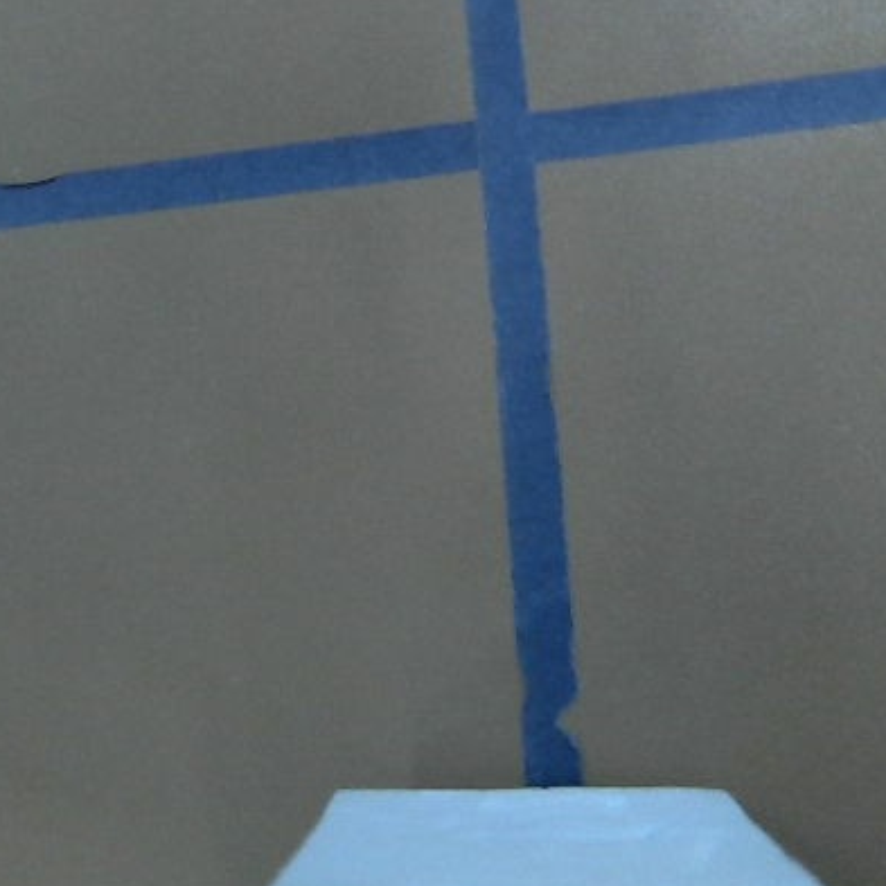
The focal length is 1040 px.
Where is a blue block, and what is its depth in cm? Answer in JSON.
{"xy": [560, 848], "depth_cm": 13.2}
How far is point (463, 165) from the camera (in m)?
0.195
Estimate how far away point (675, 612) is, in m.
0.175
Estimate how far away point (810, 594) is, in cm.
17.2
